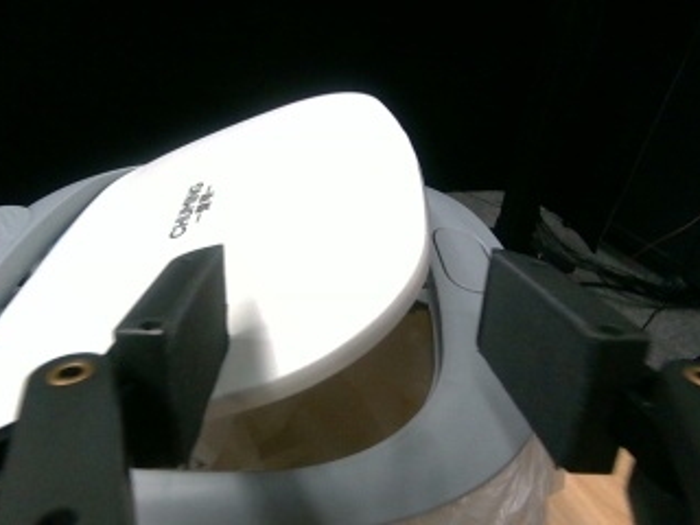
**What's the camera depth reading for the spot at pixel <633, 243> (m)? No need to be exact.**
Around 1.47 m.

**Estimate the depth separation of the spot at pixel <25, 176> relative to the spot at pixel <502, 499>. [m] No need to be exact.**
By about 0.93 m.

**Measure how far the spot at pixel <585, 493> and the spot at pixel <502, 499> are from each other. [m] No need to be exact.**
I get 0.31 m.

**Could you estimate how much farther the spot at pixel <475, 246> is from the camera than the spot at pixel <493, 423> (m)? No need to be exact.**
by 0.06 m

